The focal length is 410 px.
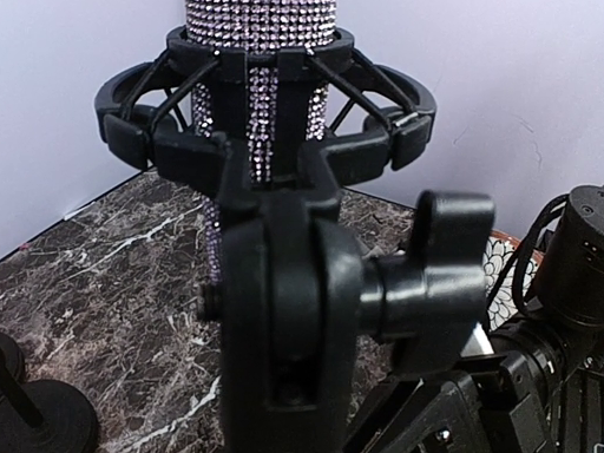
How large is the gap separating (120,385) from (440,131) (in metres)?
0.596

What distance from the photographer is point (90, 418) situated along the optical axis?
297mm

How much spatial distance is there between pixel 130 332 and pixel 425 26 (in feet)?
1.968

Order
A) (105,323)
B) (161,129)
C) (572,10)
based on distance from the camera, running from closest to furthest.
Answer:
(161,129), (105,323), (572,10)

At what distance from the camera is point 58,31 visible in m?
0.466

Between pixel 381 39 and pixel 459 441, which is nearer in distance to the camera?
pixel 459 441

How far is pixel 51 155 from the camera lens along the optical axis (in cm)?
53.2

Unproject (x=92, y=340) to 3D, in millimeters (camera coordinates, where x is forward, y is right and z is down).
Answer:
(386, -225, 125)

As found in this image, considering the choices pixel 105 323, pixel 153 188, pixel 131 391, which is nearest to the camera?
pixel 131 391

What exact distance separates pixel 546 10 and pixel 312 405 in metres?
0.651

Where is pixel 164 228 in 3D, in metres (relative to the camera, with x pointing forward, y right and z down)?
(0.565, -0.199, 0.003)

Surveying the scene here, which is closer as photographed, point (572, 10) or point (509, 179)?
point (572, 10)

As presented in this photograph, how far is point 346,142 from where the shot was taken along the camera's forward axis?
0.272 ft

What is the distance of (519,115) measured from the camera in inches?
22.38

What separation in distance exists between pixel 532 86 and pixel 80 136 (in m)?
0.722

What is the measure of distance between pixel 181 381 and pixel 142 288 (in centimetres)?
14.6

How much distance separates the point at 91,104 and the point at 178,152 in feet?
2.004

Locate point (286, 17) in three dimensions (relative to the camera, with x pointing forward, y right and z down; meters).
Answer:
(0.084, -0.003, -0.048)

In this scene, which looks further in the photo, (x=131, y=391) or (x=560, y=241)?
(x=131, y=391)

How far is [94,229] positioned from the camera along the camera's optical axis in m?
0.548

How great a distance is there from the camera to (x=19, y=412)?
0.829ft

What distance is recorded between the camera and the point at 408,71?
0.618 metres

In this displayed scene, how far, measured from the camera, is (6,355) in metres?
0.328
